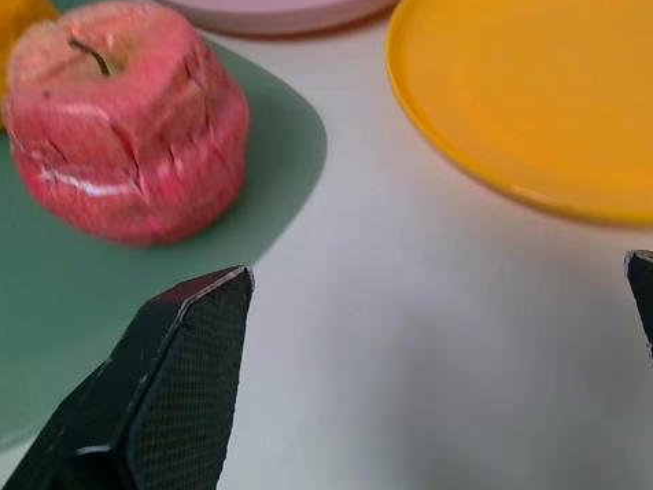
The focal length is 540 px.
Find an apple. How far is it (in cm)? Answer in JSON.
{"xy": [125, 118], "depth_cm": 15.8}
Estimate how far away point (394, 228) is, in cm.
21.0
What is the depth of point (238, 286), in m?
0.093
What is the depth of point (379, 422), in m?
0.166
